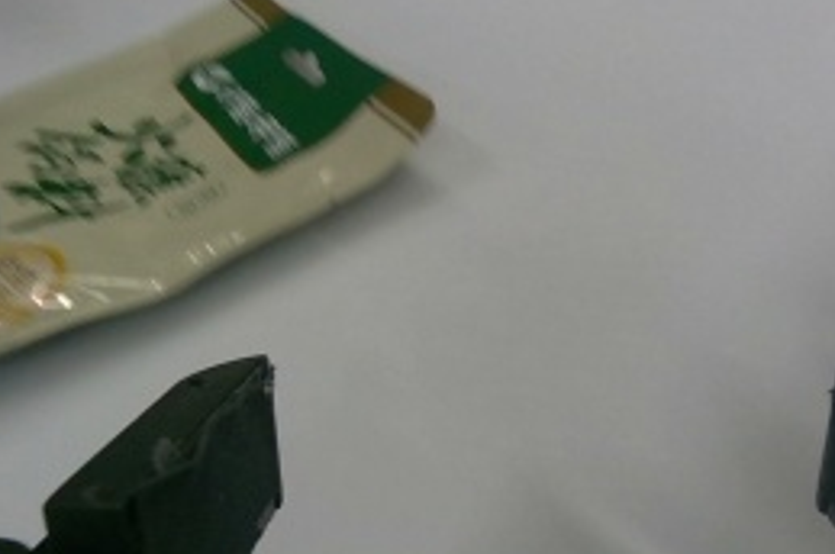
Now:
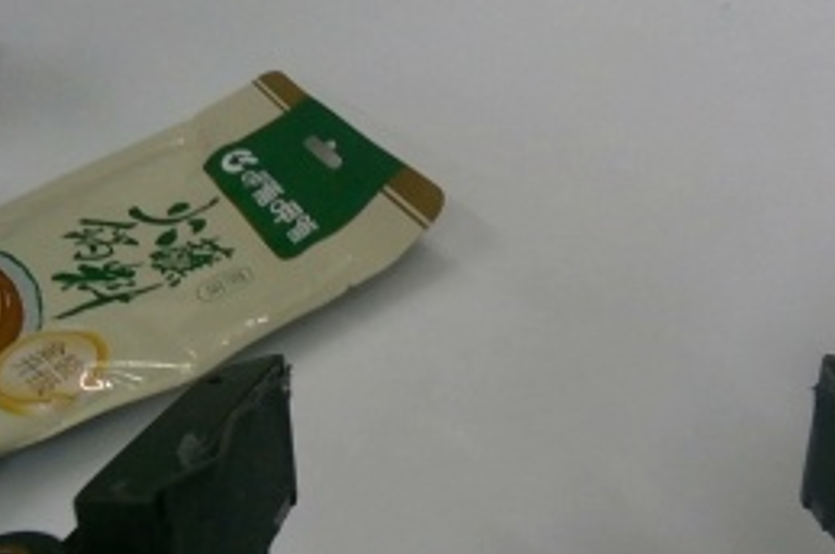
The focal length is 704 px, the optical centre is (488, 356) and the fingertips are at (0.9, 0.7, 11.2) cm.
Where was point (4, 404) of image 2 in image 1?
out of view
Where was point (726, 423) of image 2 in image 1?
[734, 367]
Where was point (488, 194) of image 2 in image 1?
[481, 112]
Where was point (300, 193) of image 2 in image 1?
[278, 109]
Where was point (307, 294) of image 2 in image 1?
[286, 210]
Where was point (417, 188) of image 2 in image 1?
[405, 99]
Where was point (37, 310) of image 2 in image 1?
out of view
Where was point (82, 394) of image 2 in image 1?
[39, 311]
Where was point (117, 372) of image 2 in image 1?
[77, 287]
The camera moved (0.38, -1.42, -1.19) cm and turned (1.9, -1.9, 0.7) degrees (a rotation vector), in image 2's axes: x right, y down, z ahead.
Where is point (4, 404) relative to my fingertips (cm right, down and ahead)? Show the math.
Same point in image 1: out of view, so can't triangulate
Depth ≈ 17.8 cm
Right of the camera ≈ -12.4 cm
Down from the camera ≈ 1.2 cm
Offset = (right, down, depth) − fingertips = (-12.4, 1.2, 17.8) − (0.9, 0.7, 11.2) = (-13.3, 0.5, 6.6) cm
Between the fingers? no
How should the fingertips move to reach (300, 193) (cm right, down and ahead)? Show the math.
Same point in image 1: (278, 109)
Lens distortion: small
With the camera's turn undone = (278, 109) rotated by (-1.9, 1.9, -0.7) degrees = (303, 139)
Parallax in y = 139 − 193 = -54 px
Pixels from centre = 139 − 356 = -217 px
Depth = (focal length × move down − pixels from centre × move ahead) ÷ parallax = (704 × (-1.42) − (-217) × (-1.19)) ÷ (-54) = (-999.68 − 258.23) ÷ (-54) = -1257.91 ÷ (-54) = 23.3 cm
Right of the camera = (x − centre x) × depth ÷ focal length = (300 − 488) × 23.3 ÷ 704 = -6.2 cm
Down from the camera = (y − centre y) × depth ÷ focal length = (193 − 356) × 23.3 ÷ 704 = -5.4 cm
Offset = (right, down, depth) − fingertips = (-6.2, -5.4, 23.3) − (0.9, 0.7, 11.2) = (-7.1, -6.1, 12.1) cm
Between the fingers? no
